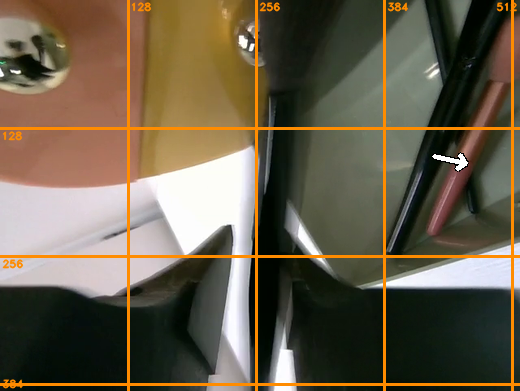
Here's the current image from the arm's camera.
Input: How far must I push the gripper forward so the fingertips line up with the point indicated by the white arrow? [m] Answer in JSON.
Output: {"value_m": 0.040}
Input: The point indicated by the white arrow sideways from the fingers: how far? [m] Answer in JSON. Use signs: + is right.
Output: {"right_m": 0.111}
